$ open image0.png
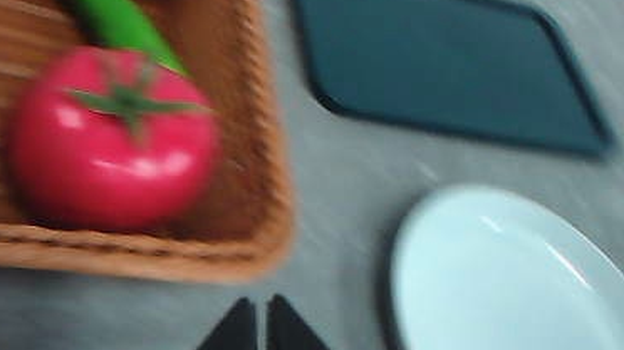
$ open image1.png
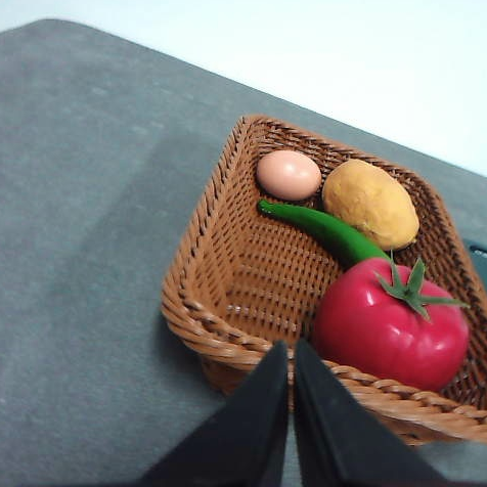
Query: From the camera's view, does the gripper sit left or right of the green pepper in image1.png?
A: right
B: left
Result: B
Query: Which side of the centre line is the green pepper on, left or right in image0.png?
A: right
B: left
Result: B
